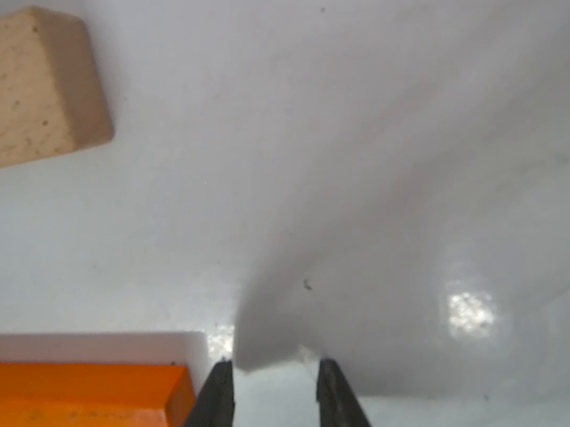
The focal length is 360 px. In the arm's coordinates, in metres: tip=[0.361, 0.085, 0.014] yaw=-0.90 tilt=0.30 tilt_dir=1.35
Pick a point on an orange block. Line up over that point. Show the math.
Orange block: pixel (74, 422)
Going straight down, the gripper lands at: (277, 375)
Offset right in the picture ≈ -0.055 m
Offset up in the picture ≈ -0.013 m
Picture right, in the arm's axes = (cos(yaw), sin(yaw)) = (cos(-0.90), sin(-0.90)) = (0.622, -0.783)
Picture up, in the arm's axes = (-sin(yaw), cos(yaw)) = (0.783, 0.622)
Move = offset right × picture right + offset up × picture up = -0.055 × (0.622, -0.783) + (-0.013) × (0.783, 0.622) = (-0.044, 0.035) m
New position = tip + move = (0.361, 0.085) + (-0.044, 0.035) = (0.317, 0.120) m
Length of the move = √((-0.044)² + 0.035²) = 0.056 m
Lined up before the move (within 0.02 m)? 0.056 ≥ 0.02, so no
